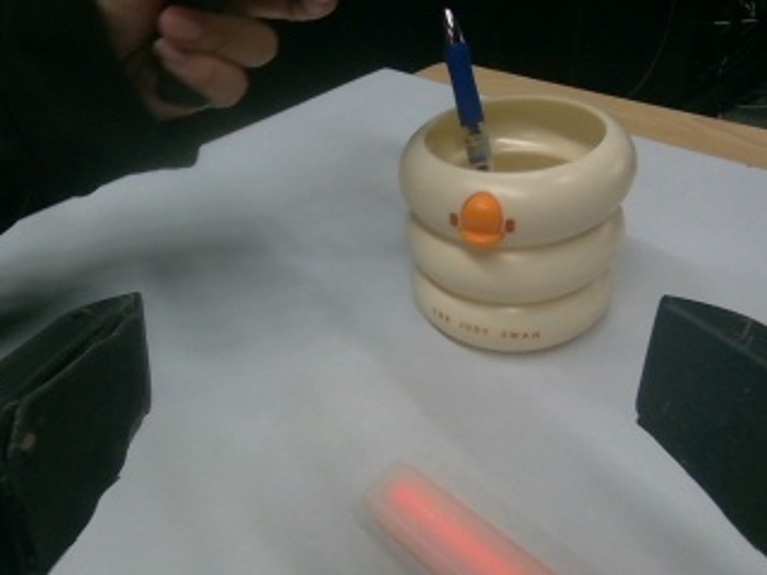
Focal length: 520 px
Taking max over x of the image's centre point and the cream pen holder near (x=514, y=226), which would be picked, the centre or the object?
The object.
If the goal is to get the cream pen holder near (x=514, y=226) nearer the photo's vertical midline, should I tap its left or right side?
Right.
